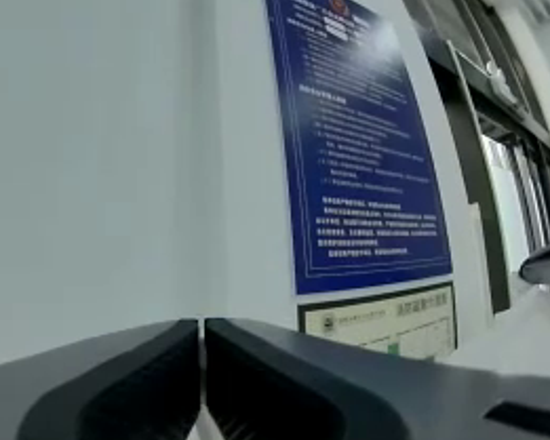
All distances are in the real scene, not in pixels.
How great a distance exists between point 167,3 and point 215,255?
0.875 feet

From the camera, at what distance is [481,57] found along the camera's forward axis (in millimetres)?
2540

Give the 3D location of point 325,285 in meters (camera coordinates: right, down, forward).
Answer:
(0.050, 0.063, 0.318)

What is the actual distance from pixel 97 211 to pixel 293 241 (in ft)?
0.576

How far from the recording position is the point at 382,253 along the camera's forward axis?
376 mm

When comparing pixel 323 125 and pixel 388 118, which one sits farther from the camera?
pixel 388 118

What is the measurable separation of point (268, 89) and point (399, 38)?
39.6 cm

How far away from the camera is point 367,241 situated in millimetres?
365

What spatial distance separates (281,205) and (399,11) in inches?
23.30

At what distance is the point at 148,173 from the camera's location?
237mm

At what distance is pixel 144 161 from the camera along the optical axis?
237 mm

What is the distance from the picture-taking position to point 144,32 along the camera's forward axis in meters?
0.254

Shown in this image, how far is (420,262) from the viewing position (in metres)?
0.421

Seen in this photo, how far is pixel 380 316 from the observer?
14.17 inches

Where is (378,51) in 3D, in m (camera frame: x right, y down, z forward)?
(0.178, -0.265, 0.477)

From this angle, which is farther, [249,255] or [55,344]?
[249,255]

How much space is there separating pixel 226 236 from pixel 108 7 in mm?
251

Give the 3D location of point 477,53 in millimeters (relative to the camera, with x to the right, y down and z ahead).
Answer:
(1890, -1390, 2505)

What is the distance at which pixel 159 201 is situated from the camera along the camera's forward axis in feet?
0.784

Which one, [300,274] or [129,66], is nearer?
[129,66]

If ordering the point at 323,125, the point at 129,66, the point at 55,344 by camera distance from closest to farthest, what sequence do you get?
the point at 55,344, the point at 129,66, the point at 323,125

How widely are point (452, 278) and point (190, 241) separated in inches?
15.88

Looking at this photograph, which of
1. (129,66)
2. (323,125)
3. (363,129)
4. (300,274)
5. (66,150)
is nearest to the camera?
(66,150)
